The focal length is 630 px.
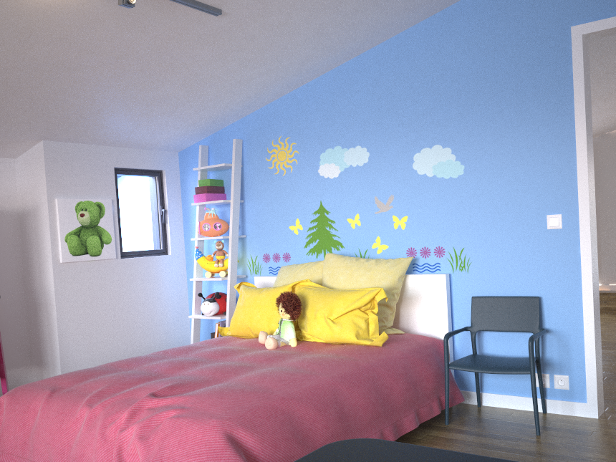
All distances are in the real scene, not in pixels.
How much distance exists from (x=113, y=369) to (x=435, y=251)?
2.03 meters

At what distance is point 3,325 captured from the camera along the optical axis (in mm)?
4406

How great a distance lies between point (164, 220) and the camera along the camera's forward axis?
5147 mm

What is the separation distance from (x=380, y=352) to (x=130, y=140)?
2.56m

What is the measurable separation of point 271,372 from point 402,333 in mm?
1167

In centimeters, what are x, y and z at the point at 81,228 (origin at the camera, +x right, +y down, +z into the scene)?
(-161, -1, 452)

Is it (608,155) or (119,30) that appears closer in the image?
(119,30)

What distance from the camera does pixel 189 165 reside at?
17.2ft

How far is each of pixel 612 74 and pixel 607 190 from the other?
3517mm

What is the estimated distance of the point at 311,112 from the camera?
4.49 m

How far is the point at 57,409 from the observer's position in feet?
9.16

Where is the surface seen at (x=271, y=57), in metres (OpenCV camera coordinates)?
(-0.23, -1.06, 3.96)

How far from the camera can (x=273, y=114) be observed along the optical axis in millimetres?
4698

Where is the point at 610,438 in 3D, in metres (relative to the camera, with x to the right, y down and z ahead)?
(1.50, 1.03, 3.09)

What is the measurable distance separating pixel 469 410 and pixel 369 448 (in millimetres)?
2931

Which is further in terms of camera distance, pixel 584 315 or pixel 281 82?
pixel 281 82

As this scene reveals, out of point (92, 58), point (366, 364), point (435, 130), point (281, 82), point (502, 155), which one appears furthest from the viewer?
point (281, 82)

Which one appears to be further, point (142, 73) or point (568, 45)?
point (142, 73)

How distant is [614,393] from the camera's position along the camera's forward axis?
12.7ft

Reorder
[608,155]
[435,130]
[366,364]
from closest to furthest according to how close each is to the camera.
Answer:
[366,364], [435,130], [608,155]

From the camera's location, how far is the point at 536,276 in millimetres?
3599

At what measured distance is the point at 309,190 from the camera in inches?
178

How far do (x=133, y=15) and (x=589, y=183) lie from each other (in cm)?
250
